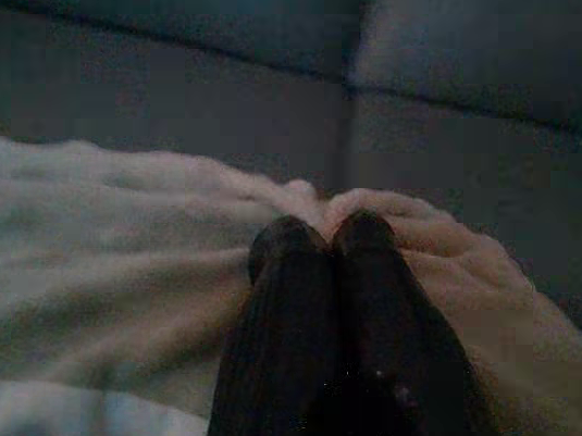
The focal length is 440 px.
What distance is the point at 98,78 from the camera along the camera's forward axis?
497 mm

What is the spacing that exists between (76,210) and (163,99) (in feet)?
1.34

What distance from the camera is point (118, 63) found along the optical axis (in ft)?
1.74

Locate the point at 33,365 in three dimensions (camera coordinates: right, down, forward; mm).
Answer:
(-46, 26, 79)

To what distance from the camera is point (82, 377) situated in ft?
0.25

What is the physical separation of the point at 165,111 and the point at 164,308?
0.42 metres

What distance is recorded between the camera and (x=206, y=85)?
527mm

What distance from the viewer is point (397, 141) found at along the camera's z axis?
50.3cm

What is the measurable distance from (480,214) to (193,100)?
12.95 inches

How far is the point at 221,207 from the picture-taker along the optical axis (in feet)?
0.37

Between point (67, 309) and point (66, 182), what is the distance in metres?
0.05

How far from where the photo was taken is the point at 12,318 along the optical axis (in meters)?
0.08

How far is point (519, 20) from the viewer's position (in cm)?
53.2

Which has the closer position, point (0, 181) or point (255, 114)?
point (0, 181)

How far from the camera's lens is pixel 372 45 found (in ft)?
1.90

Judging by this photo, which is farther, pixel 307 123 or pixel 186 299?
pixel 307 123

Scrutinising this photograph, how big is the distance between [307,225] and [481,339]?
0.04m

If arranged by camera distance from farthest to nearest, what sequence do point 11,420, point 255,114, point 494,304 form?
point 255,114 → point 494,304 → point 11,420

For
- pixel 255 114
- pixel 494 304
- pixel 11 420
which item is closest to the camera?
pixel 11 420

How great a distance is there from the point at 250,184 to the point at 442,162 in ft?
1.33

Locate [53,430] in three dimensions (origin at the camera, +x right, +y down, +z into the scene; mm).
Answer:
(-39, 35, 74)

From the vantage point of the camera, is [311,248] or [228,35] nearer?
[311,248]

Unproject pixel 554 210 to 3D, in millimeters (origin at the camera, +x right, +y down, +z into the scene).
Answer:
(267, -8, 447)
